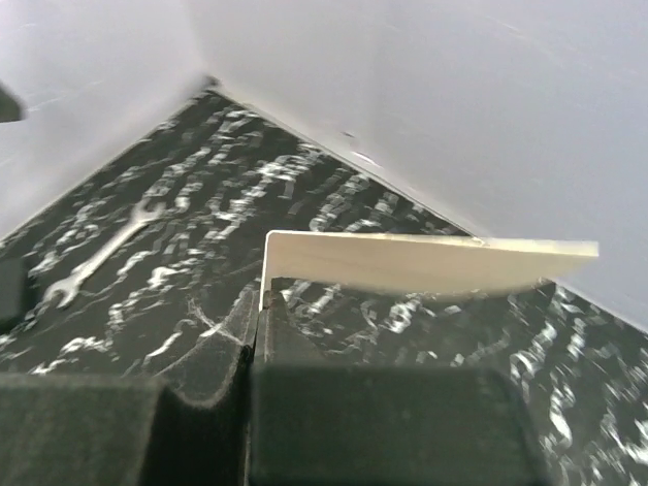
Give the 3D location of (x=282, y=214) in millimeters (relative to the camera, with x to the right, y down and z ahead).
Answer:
(-68, -46, 709)

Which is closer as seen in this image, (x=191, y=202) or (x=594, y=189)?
(x=594, y=189)

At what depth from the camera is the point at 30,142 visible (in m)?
0.682

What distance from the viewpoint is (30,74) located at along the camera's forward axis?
0.631 m

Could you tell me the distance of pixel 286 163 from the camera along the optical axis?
2.525 ft

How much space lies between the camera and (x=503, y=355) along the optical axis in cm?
58.4

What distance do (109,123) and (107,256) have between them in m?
0.276

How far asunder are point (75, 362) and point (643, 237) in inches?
28.18

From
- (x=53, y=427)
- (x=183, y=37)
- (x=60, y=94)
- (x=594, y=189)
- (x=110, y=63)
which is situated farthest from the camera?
(x=183, y=37)

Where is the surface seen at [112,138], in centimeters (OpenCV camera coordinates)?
(-39.0, -19.3, 79.4)

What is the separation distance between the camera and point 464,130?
60.5 centimetres

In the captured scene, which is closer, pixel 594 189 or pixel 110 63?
pixel 594 189

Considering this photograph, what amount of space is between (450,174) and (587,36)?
248 mm

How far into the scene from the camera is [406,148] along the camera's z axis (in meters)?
0.692

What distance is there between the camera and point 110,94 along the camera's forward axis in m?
0.760

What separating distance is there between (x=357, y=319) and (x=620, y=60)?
39.6 cm

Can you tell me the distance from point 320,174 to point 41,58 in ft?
1.517

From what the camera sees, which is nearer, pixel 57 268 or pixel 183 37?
pixel 57 268

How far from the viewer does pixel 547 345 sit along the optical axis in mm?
593

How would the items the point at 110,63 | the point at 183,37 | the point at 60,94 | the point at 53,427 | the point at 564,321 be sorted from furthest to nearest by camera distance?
1. the point at 183,37
2. the point at 110,63
3. the point at 60,94
4. the point at 564,321
5. the point at 53,427

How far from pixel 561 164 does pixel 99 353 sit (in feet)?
2.063

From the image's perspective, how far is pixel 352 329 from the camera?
0.601 metres

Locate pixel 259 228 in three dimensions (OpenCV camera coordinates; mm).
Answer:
(-102, -22, 693)
